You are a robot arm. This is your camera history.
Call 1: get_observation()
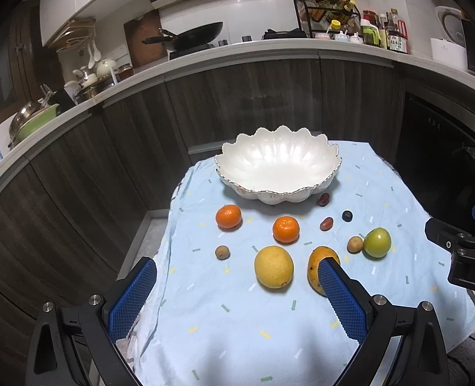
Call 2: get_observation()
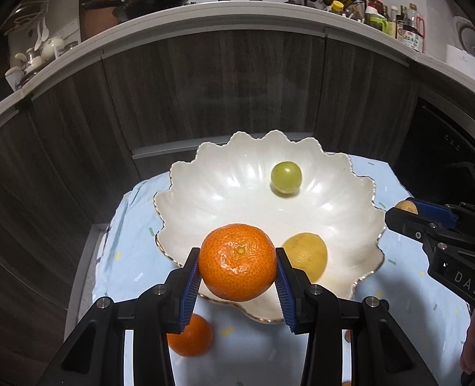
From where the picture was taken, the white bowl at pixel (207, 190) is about 29 cm away.
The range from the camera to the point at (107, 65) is 35 cm.
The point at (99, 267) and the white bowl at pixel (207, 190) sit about 20 cm from each other.
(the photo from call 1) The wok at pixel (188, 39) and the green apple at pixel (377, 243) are 100 cm apart.
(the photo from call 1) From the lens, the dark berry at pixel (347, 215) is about 32 cm away.
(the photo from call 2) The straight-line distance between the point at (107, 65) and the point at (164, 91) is 19 cm.
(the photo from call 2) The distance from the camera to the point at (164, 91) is 44 cm.
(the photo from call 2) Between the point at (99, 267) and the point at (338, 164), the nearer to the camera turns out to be the point at (99, 267).
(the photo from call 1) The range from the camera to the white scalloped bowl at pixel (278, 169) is 48 cm.
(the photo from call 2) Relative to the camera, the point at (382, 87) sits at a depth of 44 cm.
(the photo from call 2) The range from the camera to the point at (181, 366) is 14 cm.
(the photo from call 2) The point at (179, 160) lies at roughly 59 cm from the camera.
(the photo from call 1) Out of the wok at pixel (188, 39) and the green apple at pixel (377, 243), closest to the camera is the green apple.
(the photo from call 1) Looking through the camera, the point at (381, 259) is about 24 cm away.
